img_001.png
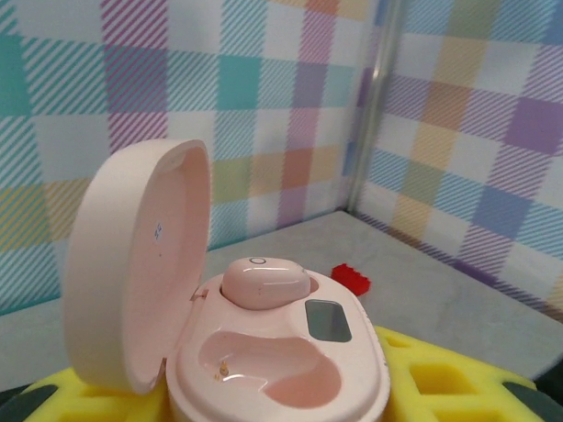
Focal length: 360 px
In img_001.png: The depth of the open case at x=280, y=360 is 6.6 centimetres.
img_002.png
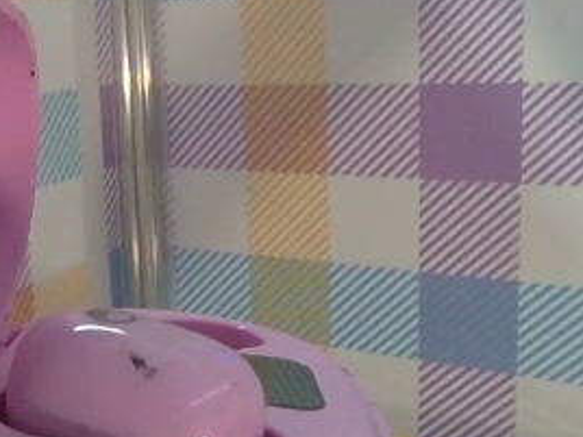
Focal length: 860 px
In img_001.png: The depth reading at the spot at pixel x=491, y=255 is 75.7 centimetres.
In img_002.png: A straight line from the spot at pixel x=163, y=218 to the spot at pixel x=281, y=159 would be 15.3 centimetres long.
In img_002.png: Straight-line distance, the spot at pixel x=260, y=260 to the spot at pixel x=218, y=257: 4.8 centimetres.
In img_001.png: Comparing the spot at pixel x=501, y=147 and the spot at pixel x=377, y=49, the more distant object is the spot at pixel x=377, y=49.
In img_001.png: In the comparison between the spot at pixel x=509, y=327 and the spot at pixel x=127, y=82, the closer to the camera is the spot at pixel x=127, y=82.
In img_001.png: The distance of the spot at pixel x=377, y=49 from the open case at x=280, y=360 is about 87.6 centimetres.
